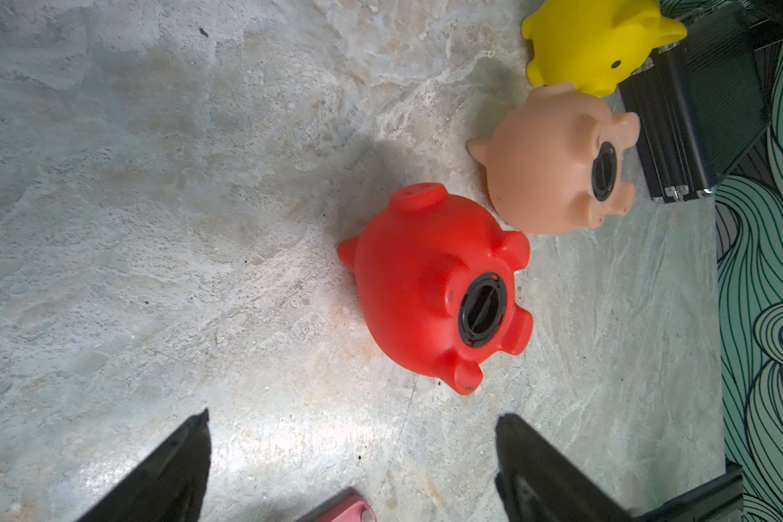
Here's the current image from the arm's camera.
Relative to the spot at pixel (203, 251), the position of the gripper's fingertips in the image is lower.
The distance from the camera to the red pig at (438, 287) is 16.1 cm.
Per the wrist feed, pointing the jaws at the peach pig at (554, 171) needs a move up.
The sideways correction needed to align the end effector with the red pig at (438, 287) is 4.5 cm to the right.
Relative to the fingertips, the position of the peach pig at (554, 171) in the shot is higher.
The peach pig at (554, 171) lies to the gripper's right.
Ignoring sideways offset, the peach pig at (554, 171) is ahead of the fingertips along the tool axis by 17.6 cm.
